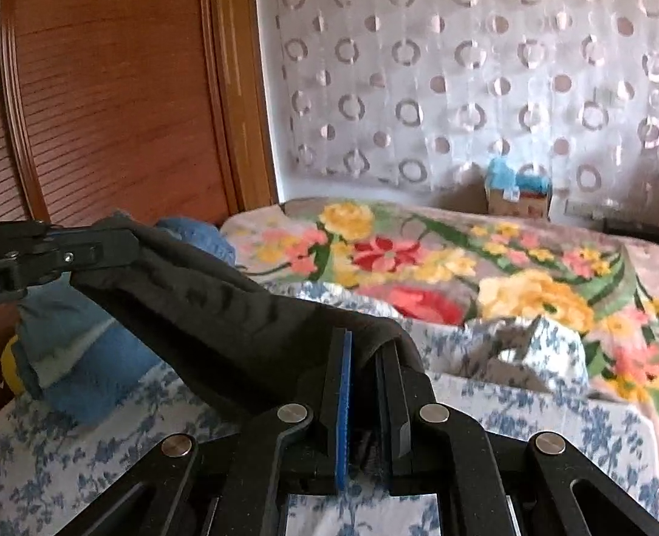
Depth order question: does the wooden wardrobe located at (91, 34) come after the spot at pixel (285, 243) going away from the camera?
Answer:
No.
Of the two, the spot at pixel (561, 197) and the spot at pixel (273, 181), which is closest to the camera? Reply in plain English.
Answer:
Looks like the spot at pixel (561, 197).
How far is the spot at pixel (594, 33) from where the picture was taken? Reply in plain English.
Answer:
1.17 metres, roughly.
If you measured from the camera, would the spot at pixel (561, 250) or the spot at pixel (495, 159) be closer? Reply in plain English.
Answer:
The spot at pixel (561, 250) is the nearer one.
